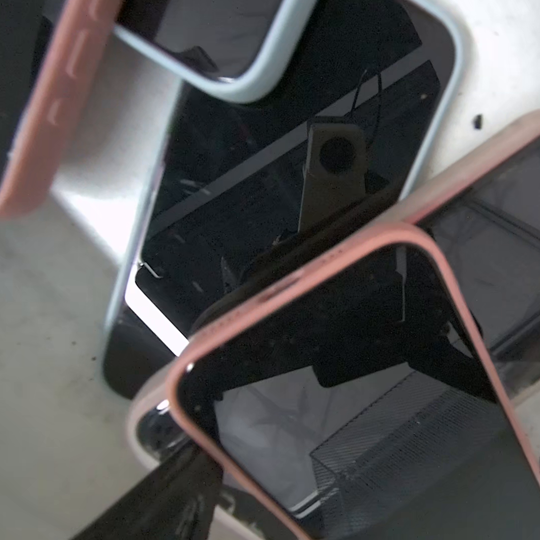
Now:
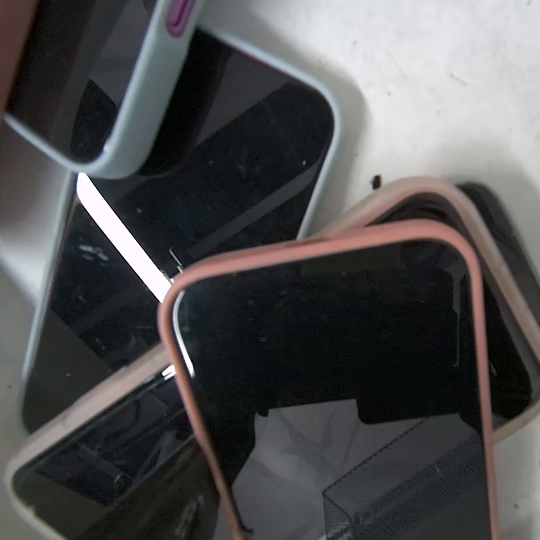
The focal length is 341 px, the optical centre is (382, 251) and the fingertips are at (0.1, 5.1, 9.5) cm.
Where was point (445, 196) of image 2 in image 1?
out of view
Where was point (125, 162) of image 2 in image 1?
[261, 85]
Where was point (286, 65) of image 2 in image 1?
out of view
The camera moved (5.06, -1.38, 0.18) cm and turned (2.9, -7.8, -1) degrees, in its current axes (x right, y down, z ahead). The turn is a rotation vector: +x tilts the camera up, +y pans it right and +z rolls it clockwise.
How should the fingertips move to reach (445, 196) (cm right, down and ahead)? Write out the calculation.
Match in image 1: out of view, so can't triangulate
Depth ≈ 8.3 cm
Right of the camera = (x - centre x) · depth / focal length = (445 - 382) · 8.3 / 341 = 1.5 cm
Down from the camera = (y - centre y) · depth / focal length = (196 - 251) · 8.3 / 341 = -1.3 cm
Offset = (right, down, depth) - fingertips = (1.5, -1.3, 8.3) - (0.1, 5.1, 9.5) = (1.4, -6.4, -1.2) cm
Between the fingers? no
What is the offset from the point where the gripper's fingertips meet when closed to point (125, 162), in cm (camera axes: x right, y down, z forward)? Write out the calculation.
Match in image 1: (261, 85)
Lens distortion: small
Corrected for the turn = (261, 85) rotated by (-2.9, 7.8, 1) degrees = (316, 110)
Parallax in x = 316 - 125 = 191 px
Pixels from centre = 316 - 382 = -66 px
Depth = (focal length · move right - pixels from centre · move ahead) / parallax = (341 · 5.06 - (-66) · 0.18) / 191 = (1725.46 - (-11.88)) / 191 = 1737.34 / 191 = 9.1 cm
Right of the camera ≈ -6.9 cm
Down from the camera ≈ -2.2 cm
Offset = (right, down, depth) - fingertips = (-6.9, -2.2, 9.1) - (0.1, 5.1, 9.5) = (-7.0, -7.3, -0.4) cm
Between the fingers? no
